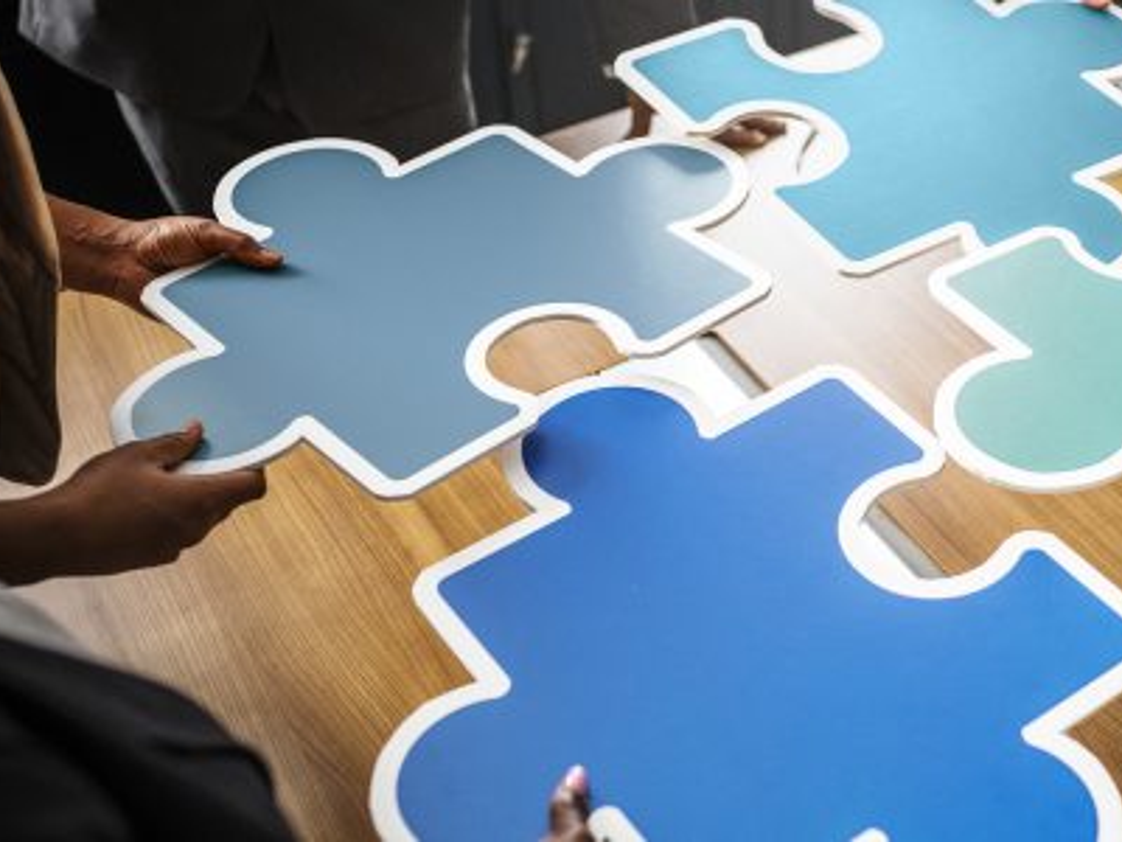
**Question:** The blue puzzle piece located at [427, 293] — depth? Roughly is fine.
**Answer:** 1.6m

